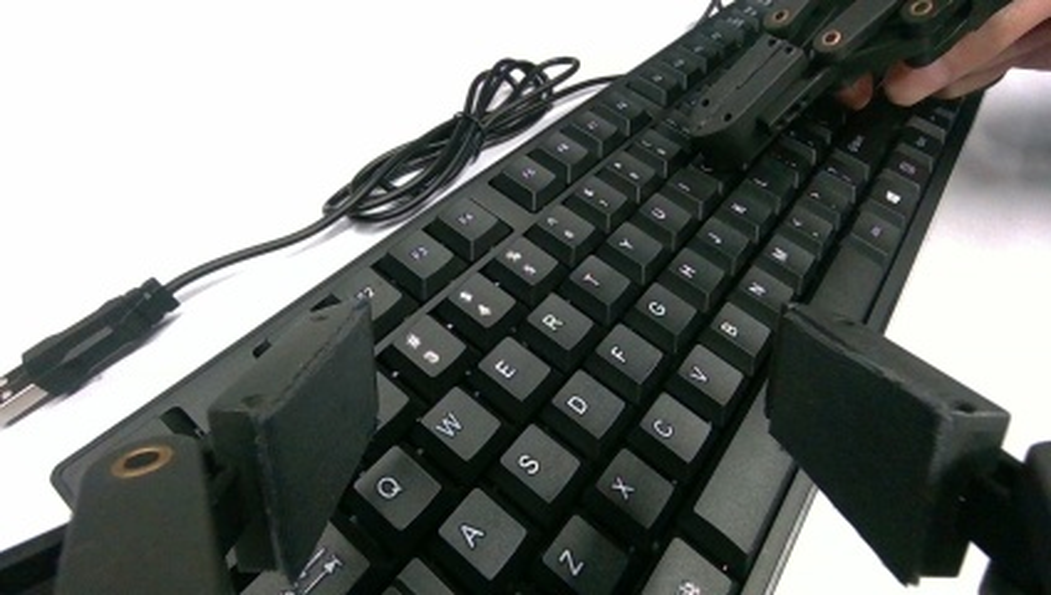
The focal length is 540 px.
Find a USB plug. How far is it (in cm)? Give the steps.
Location: (78, 353)
Edge pixels: (67, 328), (95, 372)
Size in pixels = sqrt((95 - 67)**2 + (372 - 328)**2) = 52 px
Real size ~ 1.3 cm
Distance = focal length * real size / size in pixels = 540 * 1.3 / 52 = 13.5 cm
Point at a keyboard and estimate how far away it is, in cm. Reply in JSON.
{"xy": [578, 469], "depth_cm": 11.9}
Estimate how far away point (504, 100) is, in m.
0.233
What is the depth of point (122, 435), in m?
0.103
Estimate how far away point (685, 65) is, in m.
0.229
